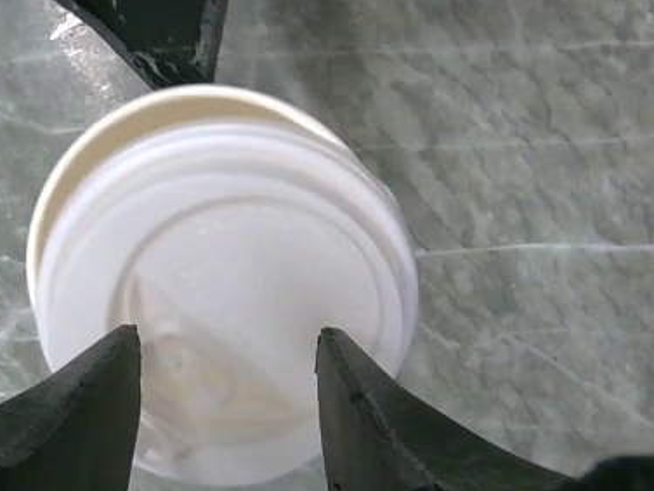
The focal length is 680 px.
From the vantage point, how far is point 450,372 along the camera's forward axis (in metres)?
0.280

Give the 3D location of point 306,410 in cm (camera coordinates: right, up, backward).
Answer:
(-0.5, -3.9, -16.0)

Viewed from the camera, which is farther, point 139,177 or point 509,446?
point 509,446

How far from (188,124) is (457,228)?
15.2cm

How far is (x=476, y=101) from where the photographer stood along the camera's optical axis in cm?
26.0

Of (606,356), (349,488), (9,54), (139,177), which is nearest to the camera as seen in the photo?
(349,488)

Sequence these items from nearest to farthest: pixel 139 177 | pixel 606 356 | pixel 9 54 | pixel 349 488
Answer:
1. pixel 349 488
2. pixel 139 177
3. pixel 9 54
4. pixel 606 356

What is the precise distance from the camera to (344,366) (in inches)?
4.65

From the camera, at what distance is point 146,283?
0.475ft

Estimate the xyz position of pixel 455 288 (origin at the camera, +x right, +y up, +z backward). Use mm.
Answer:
(49, -17, -274)

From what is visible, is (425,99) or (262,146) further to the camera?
(425,99)

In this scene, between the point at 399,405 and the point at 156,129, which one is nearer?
the point at 399,405

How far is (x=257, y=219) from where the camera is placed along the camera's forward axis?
14.2 centimetres

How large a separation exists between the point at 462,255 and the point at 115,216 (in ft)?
0.537

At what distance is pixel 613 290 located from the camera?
0.275 m

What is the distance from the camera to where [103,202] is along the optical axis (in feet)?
0.452

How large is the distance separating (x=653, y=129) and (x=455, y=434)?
0.696 feet

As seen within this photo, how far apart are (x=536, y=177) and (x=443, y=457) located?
202mm

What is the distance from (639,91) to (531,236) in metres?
0.064

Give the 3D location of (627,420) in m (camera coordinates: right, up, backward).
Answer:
(0.119, -0.070, -0.285)

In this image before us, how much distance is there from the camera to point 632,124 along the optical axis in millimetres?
262

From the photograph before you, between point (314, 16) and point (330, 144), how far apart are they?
0.412 ft

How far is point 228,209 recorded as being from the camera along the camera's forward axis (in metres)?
0.141
